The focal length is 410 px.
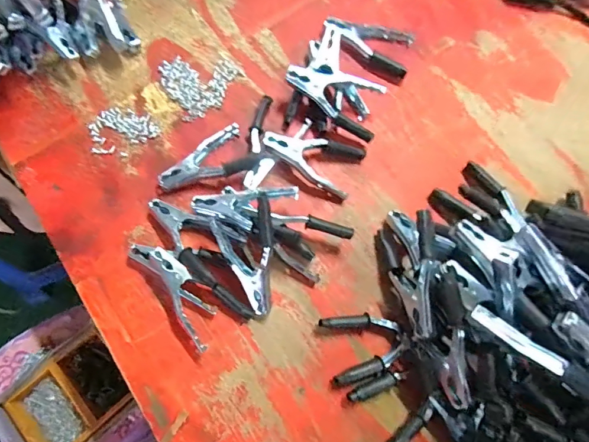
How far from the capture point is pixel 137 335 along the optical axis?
500mm

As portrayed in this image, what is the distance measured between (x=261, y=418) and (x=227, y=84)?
46.6 centimetres

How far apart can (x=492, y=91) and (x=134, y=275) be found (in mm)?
593

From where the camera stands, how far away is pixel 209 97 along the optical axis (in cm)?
60.4

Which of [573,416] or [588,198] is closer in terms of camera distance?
[573,416]

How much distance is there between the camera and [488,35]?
706 millimetres

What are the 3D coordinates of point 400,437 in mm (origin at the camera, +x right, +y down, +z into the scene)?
(119, 257, 501)

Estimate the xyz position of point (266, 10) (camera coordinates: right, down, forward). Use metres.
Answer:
(-0.052, -0.331, 0.668)

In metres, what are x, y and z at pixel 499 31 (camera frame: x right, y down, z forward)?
(0.310, -0.295, 0.718)

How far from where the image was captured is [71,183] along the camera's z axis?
21.17 inches

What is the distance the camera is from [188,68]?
612mm

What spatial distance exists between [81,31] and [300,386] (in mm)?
582

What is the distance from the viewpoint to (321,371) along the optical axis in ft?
1.705

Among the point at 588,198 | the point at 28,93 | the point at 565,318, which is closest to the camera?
the point at 565,318

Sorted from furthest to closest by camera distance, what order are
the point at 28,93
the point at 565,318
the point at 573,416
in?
the point at 28,93, the point at 573,416, the point at 565,318

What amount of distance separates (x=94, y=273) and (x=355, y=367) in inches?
13.94

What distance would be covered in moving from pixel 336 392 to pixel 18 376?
624 mm

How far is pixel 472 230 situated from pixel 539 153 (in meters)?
0.235

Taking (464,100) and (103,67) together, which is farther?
(464,100)

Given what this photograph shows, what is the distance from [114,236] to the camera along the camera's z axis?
0.531 m

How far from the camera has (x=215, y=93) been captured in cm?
60.7

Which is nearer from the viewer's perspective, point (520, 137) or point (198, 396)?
point (198, 396)

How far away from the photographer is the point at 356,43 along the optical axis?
0.632 meters
